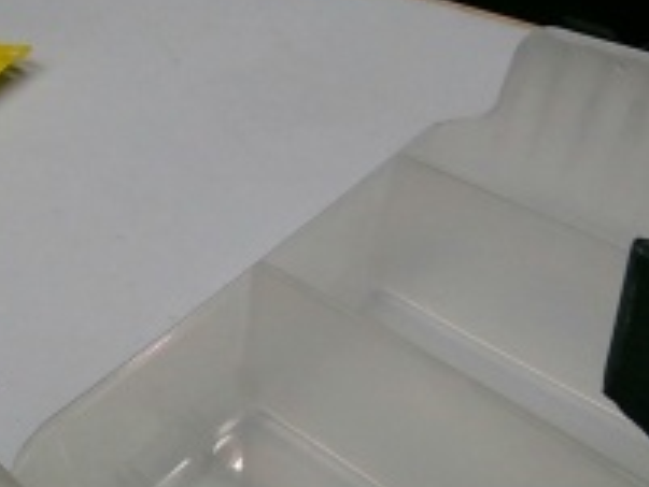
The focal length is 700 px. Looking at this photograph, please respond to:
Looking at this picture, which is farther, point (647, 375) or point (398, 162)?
point (398, 162)

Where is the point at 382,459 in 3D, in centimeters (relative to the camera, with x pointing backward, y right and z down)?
(-20.1, 1.6, 6.1)

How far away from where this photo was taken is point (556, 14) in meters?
1.687

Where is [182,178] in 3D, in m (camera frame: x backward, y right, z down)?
(-0.325, -0.067, -0.030)

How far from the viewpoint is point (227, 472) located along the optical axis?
0.689 feet

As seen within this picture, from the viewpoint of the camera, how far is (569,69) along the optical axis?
252 millimetres

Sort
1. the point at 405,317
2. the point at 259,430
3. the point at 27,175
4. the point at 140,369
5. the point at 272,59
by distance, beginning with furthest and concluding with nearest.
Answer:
1. the point at 272,59
2. the point at 27,175
3. the point at 405,317
4. the point at 259,430
5. the point at 140,369

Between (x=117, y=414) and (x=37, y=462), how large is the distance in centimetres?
2.4

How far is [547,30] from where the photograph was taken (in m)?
0.259

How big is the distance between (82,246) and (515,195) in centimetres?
17.4

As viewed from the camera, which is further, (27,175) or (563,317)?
(27,175)

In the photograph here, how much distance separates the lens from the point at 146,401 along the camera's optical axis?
178mm

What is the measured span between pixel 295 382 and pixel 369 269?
0.069m

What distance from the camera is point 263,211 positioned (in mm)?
311

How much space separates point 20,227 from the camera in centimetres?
29.0

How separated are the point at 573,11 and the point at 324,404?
1708mm

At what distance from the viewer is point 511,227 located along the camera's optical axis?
224 mm

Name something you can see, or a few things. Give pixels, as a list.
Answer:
- clear plastic bin (518, 385)
